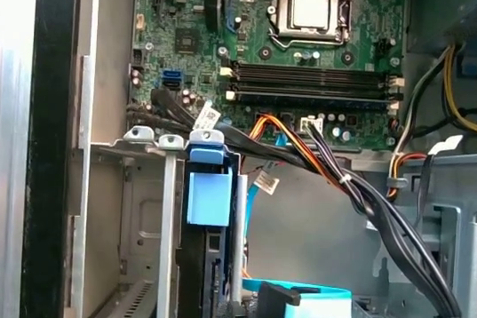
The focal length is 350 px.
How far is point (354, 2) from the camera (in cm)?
31.5
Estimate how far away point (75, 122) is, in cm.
16.4
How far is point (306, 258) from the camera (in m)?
0.34
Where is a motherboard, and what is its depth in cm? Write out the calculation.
Location: (292, 40)
Endpoints: (134, 46), (401, 57)
Span in the image = √((401 - 134)² + (57 - 46)²) = 267 px
Physical span ≈ 24.2 cm
Distance = focal length · physical span / span in the image = 350 · 24.2 / 267 = 31.7 cm
